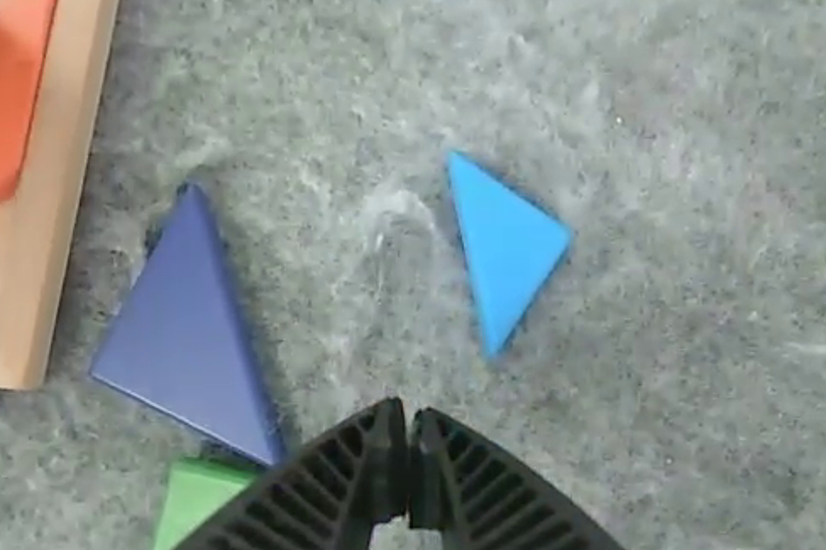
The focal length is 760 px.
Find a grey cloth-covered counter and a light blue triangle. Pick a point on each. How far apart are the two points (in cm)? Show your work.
Grey cloth-covered counter: pixel (754, 102), depth ≈ 18.9 cm
Light blue triangle: pixel (503, 246), depth ≈ 17.5 cm
Offset across the image ≈ 7.2 cm
Depth offset = 18.9 - 17.5 = 1.4 cm
Total distance = √(offset across the image² + depth offset²) = √(7.2² + 1.4²) = 7.3 cm
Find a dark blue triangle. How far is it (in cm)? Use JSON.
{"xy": [187, 330], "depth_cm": 16.9}
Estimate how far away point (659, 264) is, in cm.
18.5
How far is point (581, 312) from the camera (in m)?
0.18
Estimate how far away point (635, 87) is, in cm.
18.7
